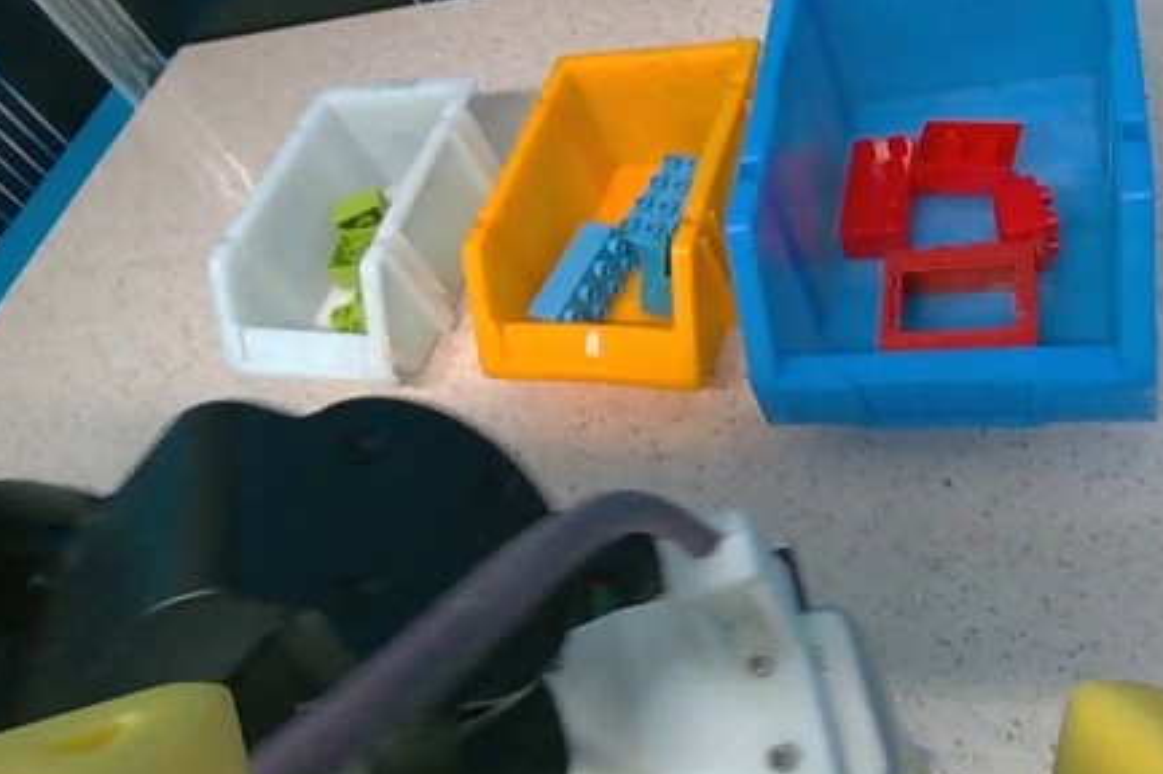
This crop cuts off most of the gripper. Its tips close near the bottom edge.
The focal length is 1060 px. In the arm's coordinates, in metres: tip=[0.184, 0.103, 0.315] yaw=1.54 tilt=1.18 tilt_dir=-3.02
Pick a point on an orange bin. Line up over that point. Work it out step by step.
Orange bin: pixel (576, 337)
Spot straight below the gripper: below the image
Offset right in the image ~ -0.127 m
Offset up in the image ~ 0.292 m
Image right, in the arm's axes = (cos(yaw), sin(yaw)) = (cos(1.54), sin(1.54)) = (0.031, 1.000)
Image up, in the arm's axes = (-sin(yaw), cos(yaw)) = (-1.000, 0.031)
Move = offset right * image right + offset up * image up = -0.127 * (0.031, 1.000) + 0.292 * (-1.000, 0.031) = (-0.296, -0.118) m
Target = tip + move = (0.184, 0.103) + (-0.296, -0.118) = (-0.112, -0.015) m
Distance to move = sqrt((-0.296)**2 + (-0.118)**2) = 0.319 m
Lined up before moving (within 0.02 m)? 0.319 >= 0.02, so no
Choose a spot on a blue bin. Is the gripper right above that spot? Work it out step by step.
Blue bin: pixel (952, 385)
Spot straight below the gripper: below the image
Offset right in the image ~ 0.034 m
Offset up in the image ~ 0.215 m
Image right, in the arm's axes = (cos(yaw), sin(yaw)) = (cos(1.54), sin(1.54)) = (0.031, 1.000)
Image up, in the arm's axes = (-sin(yaw), cos(yaw)) = (-1.000, 0.031)
Move = offset right * image right + offset up * image up = 0.034 * (0.031, 1.000) + 0.215 * (-1.000, 0.031) = (-0.214, 0.041) m
Target = tip + move = (0.184, 0.103) + (-0.214, 0.041) = (-0.030, 0.144) m
Distance to move = sqrt((-0.214)**2 + 0.041**2) = 0.218 m
Lined up (within 0.02 m)? 0.218 >= 0.02, so no
